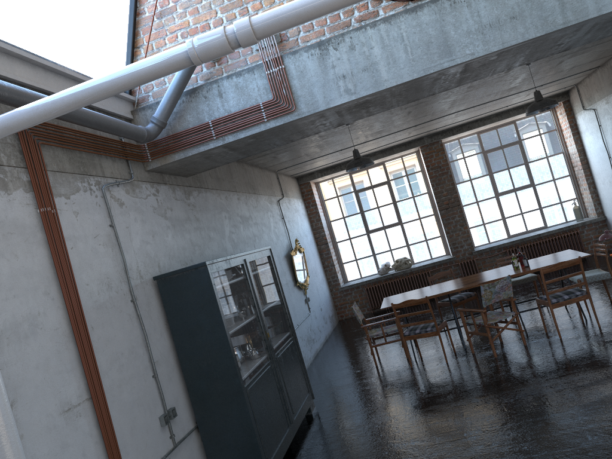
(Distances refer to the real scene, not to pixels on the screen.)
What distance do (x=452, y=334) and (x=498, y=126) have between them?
682cm

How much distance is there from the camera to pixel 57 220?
3991 millimetres

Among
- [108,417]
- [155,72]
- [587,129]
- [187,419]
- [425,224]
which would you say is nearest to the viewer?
[155,72]

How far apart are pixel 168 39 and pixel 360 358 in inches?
237

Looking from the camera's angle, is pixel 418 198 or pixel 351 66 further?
pixel 418 198

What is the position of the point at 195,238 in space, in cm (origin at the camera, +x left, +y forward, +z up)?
(135, 646, -11)

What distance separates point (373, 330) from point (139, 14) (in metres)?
5.89

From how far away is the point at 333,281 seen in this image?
13.8 m

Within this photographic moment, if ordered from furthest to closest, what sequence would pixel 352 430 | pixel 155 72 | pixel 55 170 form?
pixel 352 430 > pixel 55 170 > pixel 155 72

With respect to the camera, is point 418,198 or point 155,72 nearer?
point 155,72

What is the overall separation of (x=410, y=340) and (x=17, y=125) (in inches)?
273

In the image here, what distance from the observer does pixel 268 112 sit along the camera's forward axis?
5392 millimetres

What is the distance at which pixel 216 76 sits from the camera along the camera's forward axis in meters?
5.62

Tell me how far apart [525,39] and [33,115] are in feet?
14.2

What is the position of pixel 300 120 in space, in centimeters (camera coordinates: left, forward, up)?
(5, 547, 113)

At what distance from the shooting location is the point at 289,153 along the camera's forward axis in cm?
996

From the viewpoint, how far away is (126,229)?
4.99 meters

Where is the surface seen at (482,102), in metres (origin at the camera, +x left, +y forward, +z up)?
(-3.51, 10.58, 2.53)

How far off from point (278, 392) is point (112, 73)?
14.8ft

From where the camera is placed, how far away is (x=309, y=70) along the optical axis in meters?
5.32

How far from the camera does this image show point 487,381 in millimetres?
6339

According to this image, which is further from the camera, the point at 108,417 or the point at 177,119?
the point at 177,119

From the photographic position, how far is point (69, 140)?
175 inches
